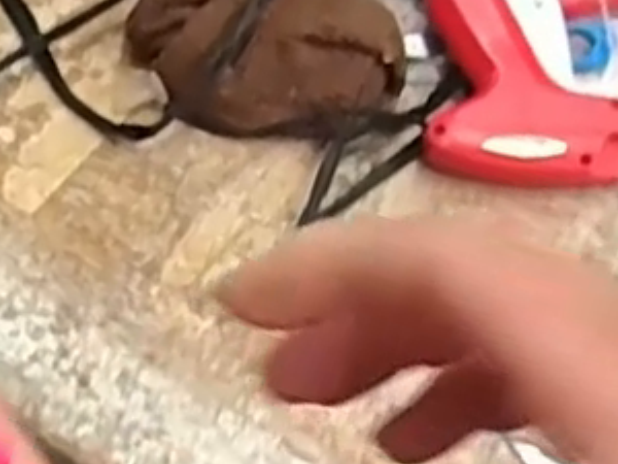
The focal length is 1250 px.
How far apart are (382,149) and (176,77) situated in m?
0.10

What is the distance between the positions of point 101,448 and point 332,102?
0.19 m

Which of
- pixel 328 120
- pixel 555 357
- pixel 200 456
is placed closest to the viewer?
pixel 555 357

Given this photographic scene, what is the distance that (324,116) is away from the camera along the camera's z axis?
0.57 m

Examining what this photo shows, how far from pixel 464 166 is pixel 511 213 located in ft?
0.10

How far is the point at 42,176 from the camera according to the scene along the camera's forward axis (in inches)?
22.07

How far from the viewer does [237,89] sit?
22.58 inches

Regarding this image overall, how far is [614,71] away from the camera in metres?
0.62

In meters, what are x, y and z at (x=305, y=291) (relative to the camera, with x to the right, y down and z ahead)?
(-0.001, 0.010, 0.209)

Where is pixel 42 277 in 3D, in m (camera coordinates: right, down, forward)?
(-0.113, 0.019, 0.528)

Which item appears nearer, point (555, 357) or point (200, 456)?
point (555, 357)

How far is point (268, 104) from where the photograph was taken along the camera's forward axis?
0.57 meters

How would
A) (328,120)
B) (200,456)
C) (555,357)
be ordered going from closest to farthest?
(555,357) → (200,456) → (328,120)

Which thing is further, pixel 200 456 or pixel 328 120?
pixel 328 120

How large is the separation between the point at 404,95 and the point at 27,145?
17.9cm

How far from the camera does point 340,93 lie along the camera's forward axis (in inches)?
22.54

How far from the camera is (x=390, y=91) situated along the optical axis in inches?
23.23

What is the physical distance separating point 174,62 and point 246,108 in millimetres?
41

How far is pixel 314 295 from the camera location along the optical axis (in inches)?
8.24

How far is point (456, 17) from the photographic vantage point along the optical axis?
1.954 ft

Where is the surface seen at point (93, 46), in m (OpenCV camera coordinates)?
(-0.107, -0.092, 0.613)

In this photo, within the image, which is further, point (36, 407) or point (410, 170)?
point (410, 170)

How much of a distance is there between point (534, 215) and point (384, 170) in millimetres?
71
